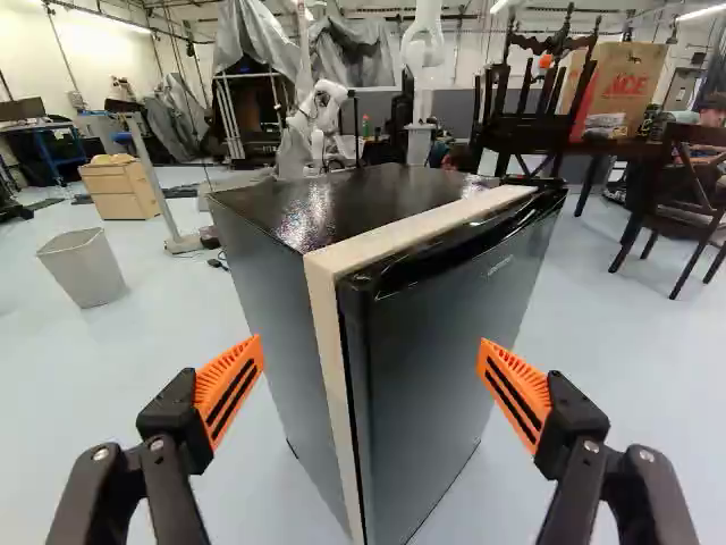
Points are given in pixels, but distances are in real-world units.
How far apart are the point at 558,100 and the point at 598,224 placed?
1221 millimetres

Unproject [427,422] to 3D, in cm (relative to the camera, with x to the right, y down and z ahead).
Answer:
(8.3, 21.8, 42.6)

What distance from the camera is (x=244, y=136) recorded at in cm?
495.0

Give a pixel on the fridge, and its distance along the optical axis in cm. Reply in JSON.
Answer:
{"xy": [284, 328], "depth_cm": 39.6}

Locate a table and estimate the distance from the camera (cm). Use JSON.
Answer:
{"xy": [606, 147], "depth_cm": 182.0}

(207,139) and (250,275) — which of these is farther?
(207,139)

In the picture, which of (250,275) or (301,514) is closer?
(250,275)

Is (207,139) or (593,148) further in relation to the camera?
(207,139)

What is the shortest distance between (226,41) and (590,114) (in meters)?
4.941

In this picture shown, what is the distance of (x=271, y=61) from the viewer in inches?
165.71

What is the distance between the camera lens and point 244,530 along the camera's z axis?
688 mm

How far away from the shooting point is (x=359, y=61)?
3533mm

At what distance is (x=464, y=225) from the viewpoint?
0.320m

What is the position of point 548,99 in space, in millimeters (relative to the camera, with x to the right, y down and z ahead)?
(1325, -1407, 2027)

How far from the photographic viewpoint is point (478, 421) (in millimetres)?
699

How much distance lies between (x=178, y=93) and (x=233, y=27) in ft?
10.240

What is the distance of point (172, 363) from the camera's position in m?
1.170

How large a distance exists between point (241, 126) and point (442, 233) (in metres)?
5.883

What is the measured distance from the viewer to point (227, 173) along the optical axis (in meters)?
4.783
